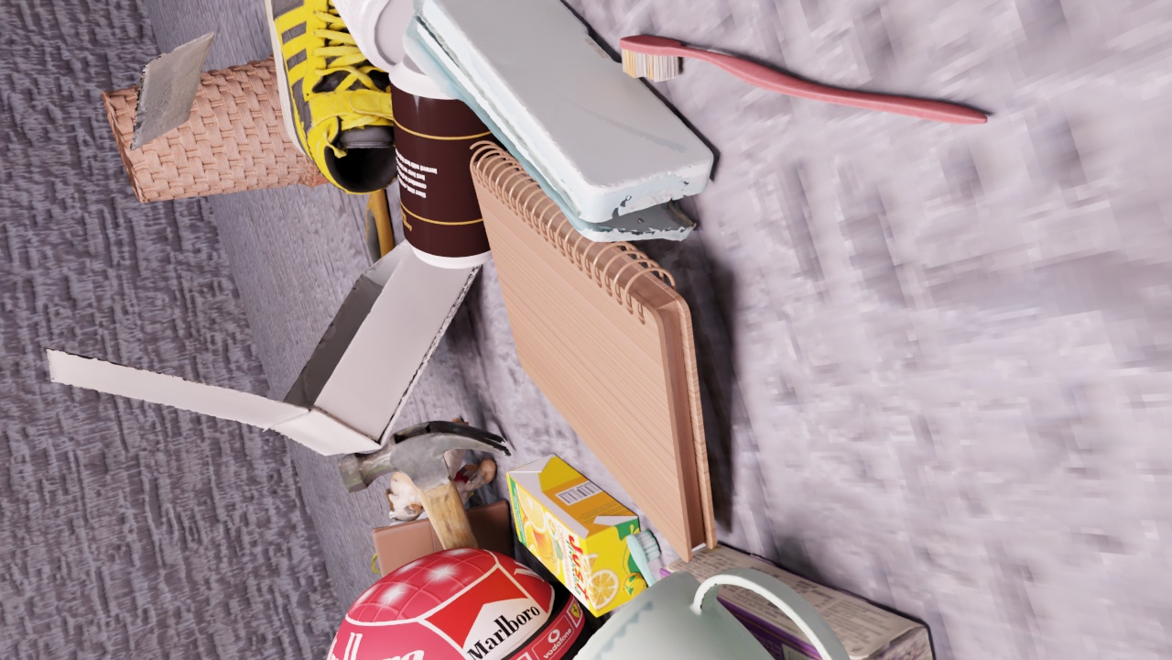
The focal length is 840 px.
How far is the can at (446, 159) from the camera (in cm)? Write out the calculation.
Edge pixels: (409, 58), (424, 261)
Real size across the view ≈ 13.0 cm
Size in pixels = √((424 − 409)² + (261 − 58)²) = 204 px
Depth = focal length × real size ÷ size in pixels = 840 × 13.0 ÷ 204 = 53.5 cm
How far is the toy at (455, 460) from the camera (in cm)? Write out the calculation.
Edge pixels: (465, 420), (391, 521)
Real size across the view ≈ 11.5 cm
Size in pixels = √((465 − 391)² + (521 − 420)²) = 125 px
Depth = focal length × real size ÷ size in pixels = 840 × 11.5 ÷ 125 = 77.3 cm
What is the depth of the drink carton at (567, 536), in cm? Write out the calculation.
Edge pixels: (516, 467), (640, 593)
Real size across the view ≈ 12.1 cm
Size in pixels = √((640 − 516)² + (593 − 467)²) = 177 px
Depth = focal length × real size ÷ size in pixels = 840 × 12.1 ÷ 177 = 57.4 cm
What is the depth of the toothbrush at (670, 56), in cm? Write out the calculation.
Edge pixels: (623, 60), (986, 114)
Real size across the view ≈ 13.8 cm
Size in pixels = √((986 − 623)² + (114 − 60)²) = 367 px
Depth = focal length × real size ÷ size in pixels = 840 × 13.8 ÷ 367 = 31.6 cm
